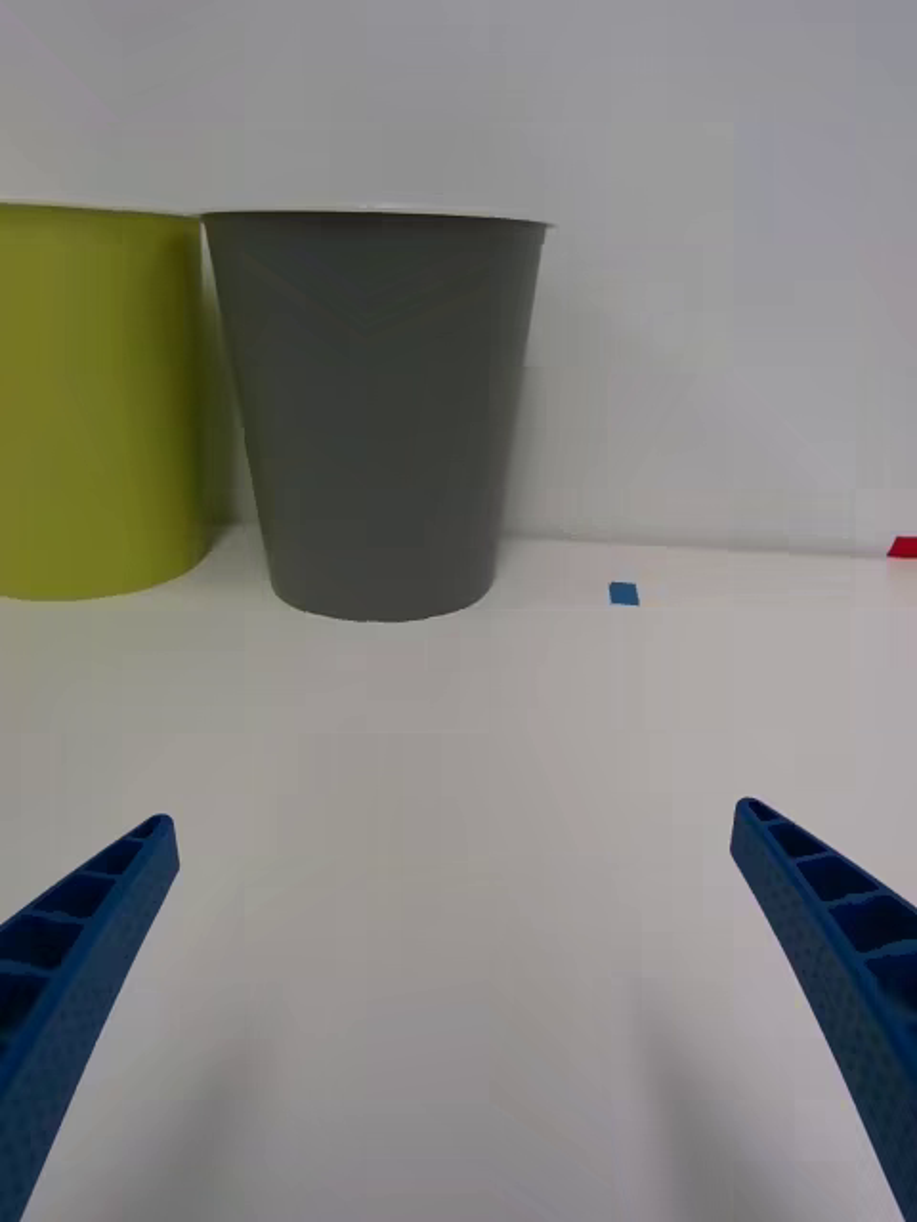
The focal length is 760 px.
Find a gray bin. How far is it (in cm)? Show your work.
Position in the image: (377, 396)
Edges: (375, 212), (375, 619)
Apparent size = 619 - 212 = 407 px
Real size ≈ 22.4 cm
Distance = focal length × real size / apparent size = 760 × 22.4 / 407 = 41.8 cm
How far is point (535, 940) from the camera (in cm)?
25.1
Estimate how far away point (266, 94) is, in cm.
49.1
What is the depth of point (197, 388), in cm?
50.8
